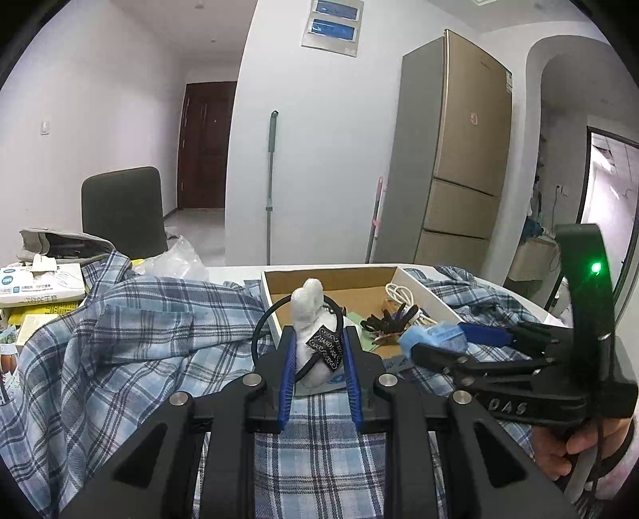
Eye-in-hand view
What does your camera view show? Your black and blue gripper is over a table with plaid cloth and an open box of cables, with a chair, a tall fridge and a brown door in the white-walled room behind.
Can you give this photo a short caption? A robot gripper holds a white item with a black band above a table covered in blue plaid cloth.
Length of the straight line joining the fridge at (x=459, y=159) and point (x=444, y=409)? 1196 millimeters
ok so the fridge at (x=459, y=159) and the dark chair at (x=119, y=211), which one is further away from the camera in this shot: The fridge
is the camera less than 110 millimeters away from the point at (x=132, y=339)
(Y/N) N
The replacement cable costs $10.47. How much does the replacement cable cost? $10.47
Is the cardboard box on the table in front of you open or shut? Open at the top
